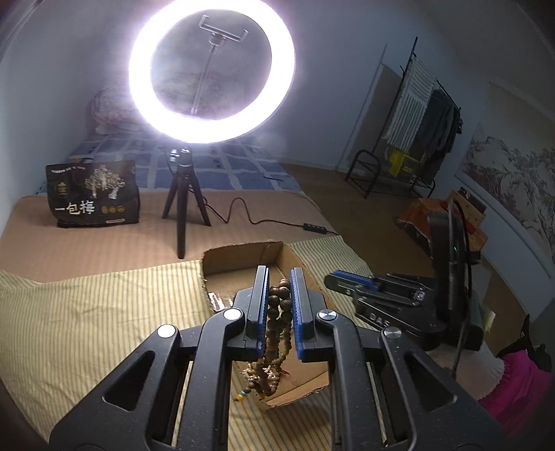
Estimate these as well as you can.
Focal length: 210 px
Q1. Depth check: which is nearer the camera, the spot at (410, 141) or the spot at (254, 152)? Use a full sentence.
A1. Between the spot at (410, 141) and the spot at (254, 152), the one more in the foreground is the spot at (254, 152).

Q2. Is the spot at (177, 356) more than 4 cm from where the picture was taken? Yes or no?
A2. Yes

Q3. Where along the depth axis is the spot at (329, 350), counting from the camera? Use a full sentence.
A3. The image puts the spot at (329, 350) at a depth of 6.7 cm.

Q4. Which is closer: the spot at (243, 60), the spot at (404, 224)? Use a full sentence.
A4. In this photo, of the spot at (243, 60) and the spot at (404, 224), the one closer to the camera is the spot at (243, 60).

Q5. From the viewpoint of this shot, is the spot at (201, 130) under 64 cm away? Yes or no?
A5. Yes

